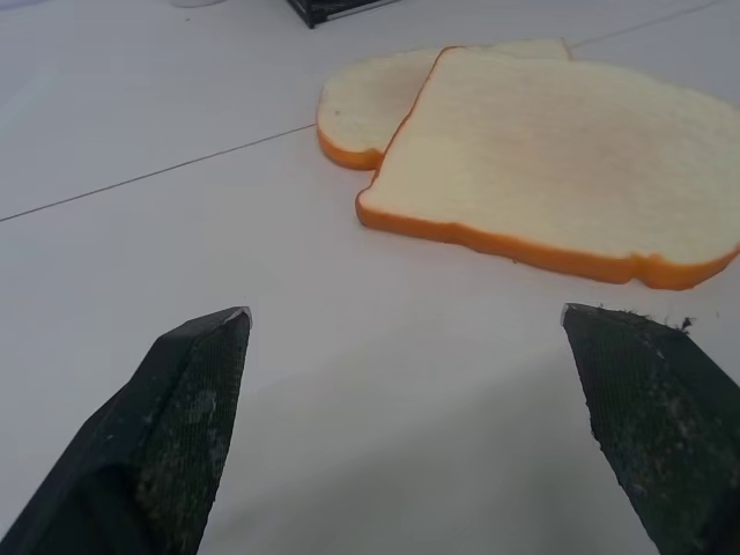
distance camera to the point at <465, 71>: 24.0 centimeters
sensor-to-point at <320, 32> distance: 34.6 centimeters
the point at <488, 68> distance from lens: 23.9 centimeters
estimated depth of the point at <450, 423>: 13.0 centimeters
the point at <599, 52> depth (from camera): 27.6 centimeters
